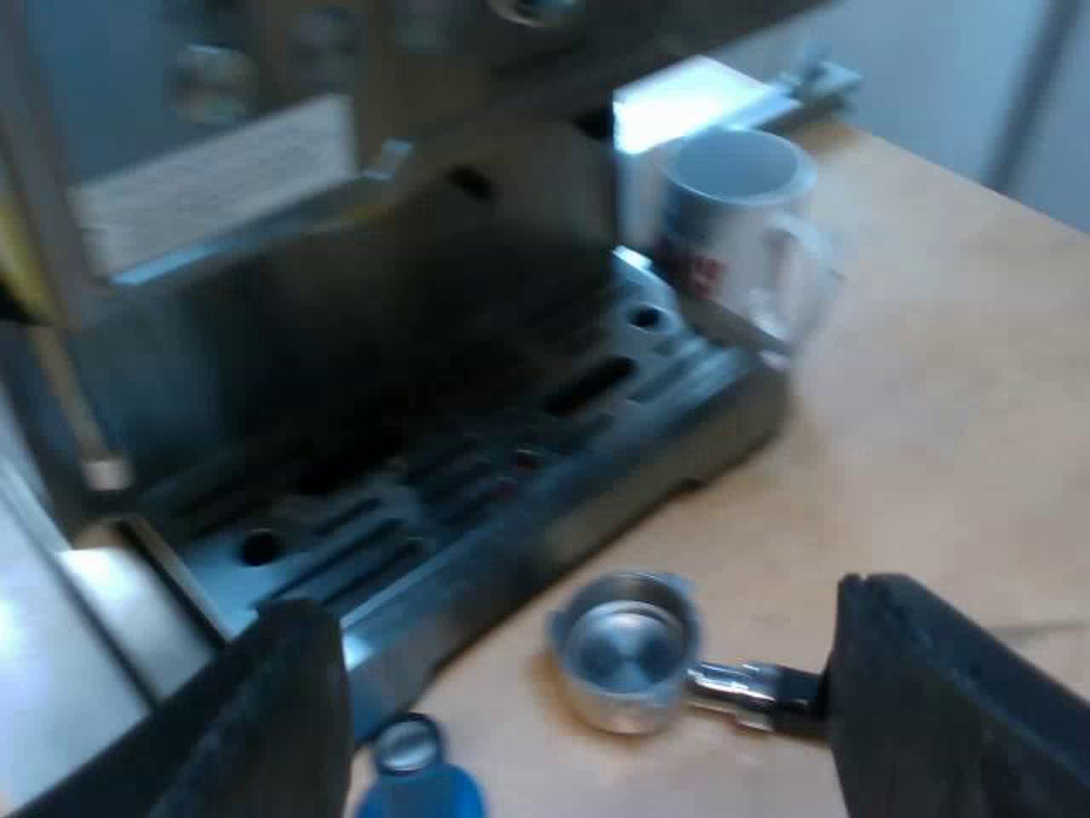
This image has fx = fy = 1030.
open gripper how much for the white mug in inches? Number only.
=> 3.7
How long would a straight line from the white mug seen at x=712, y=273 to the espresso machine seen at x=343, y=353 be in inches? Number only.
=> 8.5
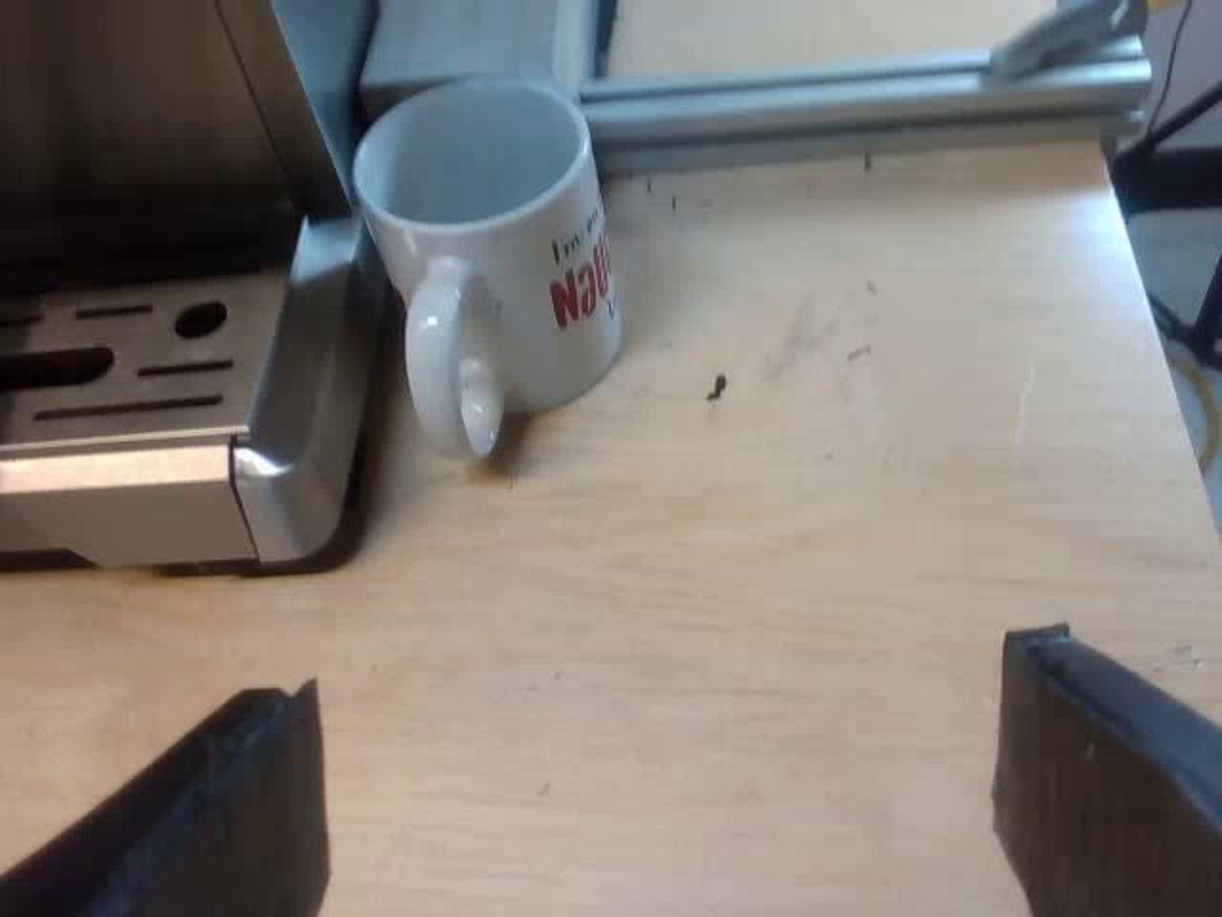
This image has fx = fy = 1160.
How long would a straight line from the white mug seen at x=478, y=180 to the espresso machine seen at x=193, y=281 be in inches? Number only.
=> 4.3
